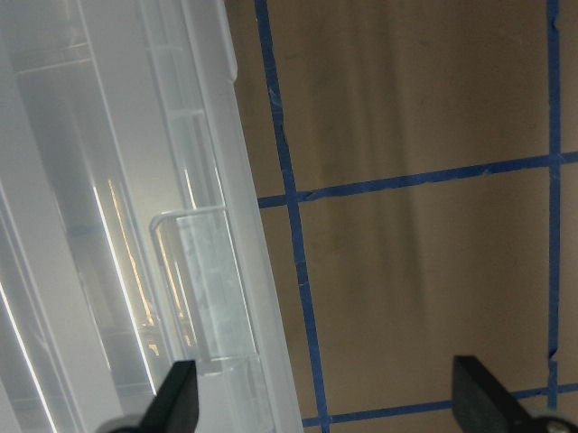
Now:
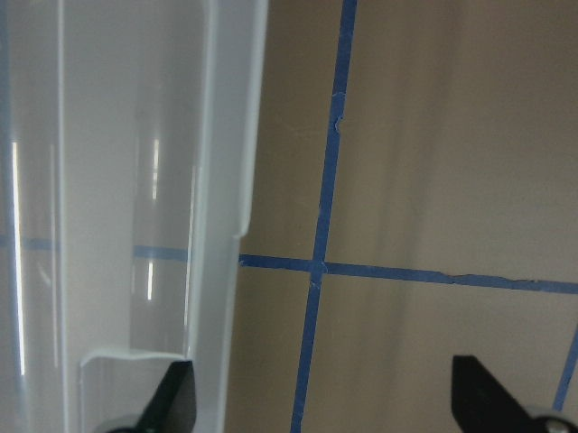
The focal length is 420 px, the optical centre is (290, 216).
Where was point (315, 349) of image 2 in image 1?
[562, 238]
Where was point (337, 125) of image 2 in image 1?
[556, 24]
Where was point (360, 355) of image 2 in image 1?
out of view
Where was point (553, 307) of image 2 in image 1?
out of view
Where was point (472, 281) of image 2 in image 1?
out of view
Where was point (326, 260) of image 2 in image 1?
[562, 151]
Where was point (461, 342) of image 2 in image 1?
out of view
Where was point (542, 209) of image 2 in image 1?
out of view
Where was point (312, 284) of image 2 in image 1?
[552, 177]
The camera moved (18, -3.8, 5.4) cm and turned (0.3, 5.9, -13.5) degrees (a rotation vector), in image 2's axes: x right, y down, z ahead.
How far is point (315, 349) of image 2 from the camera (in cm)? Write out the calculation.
Match in image 1: (562, 238)
Lens distortion: small
With the camera's turn undone = (562, 238) rotated by (-0.3, -5.9, 13.5) degrees = (493, 293)
Disparity in x = 493 − 315 = 178 px
Pixels from centre = 493 − 290 = 203 px
Depth = (focal length × move right − pixels from centre × move ahead) / disparity = (420 × 18 − 203 × 5.4) / 178 = (7560 − 1096.2) / 178 = 6463.8 / 178 = 36.3 cm
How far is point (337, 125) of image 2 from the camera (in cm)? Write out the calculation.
Match in image 1: (556, 24)
Lens distortion: small
With the camera's turn undone = (556, 24) rotated by (-0.3, -5.9, 13.5) degrees = (533, 96)
Disparity in x = 533 − 337 = 196 px
Pixels from centre = 533 − 290 = 243 px
Depth = (focal length × move right − pixels from centre × move ahead) / disparity = (420 × 18 − 243 × 5.4) / 196 = (7560 − 1312.2) / 196 = 6247.8 / 196 = 31.9 cm
